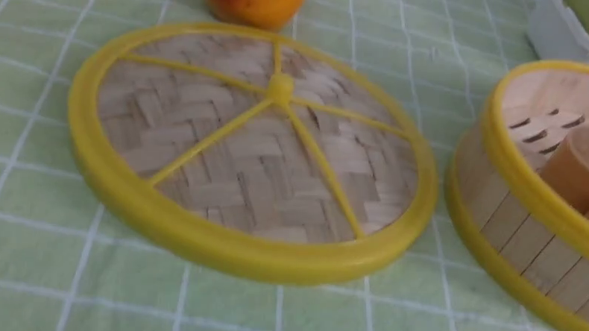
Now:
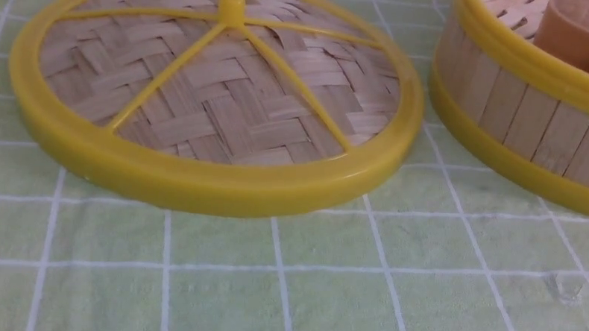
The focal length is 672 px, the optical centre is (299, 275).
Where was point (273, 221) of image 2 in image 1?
[280, 289]
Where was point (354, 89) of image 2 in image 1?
[375, 179]
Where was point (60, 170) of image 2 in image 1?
[99, 207]
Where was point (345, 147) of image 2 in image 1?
[357, 235]
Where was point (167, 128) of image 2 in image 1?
[202, 188]
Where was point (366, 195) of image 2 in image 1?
[367, 277]
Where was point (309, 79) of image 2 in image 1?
[336, 165]
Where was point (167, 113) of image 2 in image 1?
[204, 174]
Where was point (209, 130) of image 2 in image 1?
[239, 200]
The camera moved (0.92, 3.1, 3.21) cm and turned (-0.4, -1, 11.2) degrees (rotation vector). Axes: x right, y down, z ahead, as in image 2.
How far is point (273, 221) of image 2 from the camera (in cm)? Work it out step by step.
Match in image 1: (280, 289)
Lens distortion: small
Corrected for the turn = (280, 289) rotated by (0.4, 1, -11.2) degrees = (294, 287)
Parallax in y = 287 - 221 = 66 px
Pixels from centre = 287 - 275 = 12 px
Depth = (focal length * move down - pixels from centre * move ahead) / parallax = (672 * 3.1 - 12 * 3.21) / 66 = (2083.2 - 38.52) / 66 = 2044.68 / 66 = 31.0 cm
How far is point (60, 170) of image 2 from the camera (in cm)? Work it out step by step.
Match in image 1: (99, 207)
Lens distortion: small
Corrected for the turn = (99, 207) rotated by (0.4, 1, -11.2) degrees = (102, 241)
Parallax in y = 241 - 170 = 71 px
Pixels from centre = 241 - 275 = -34 px
Depth = (focal length * move down - pixels from centre * move ahead) / parallax = (672 * 3.1 - (-34) * 3.21) / 71 = (2083.2 - (-109.14)) / 71 = 2192.34 / 71 = 30.9 cm
